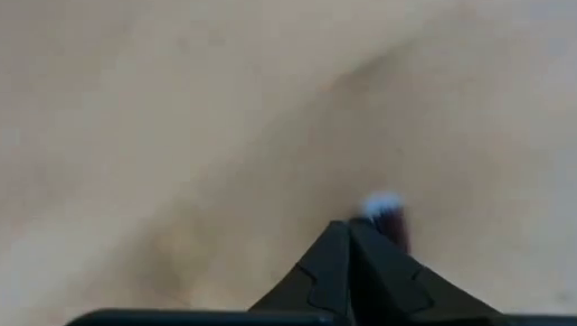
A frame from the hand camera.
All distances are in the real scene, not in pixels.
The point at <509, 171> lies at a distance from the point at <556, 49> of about 34 millimeters.
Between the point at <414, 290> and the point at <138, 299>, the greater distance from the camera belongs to the point at <138, 299>.
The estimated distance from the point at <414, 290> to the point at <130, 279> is 99 millimeters.
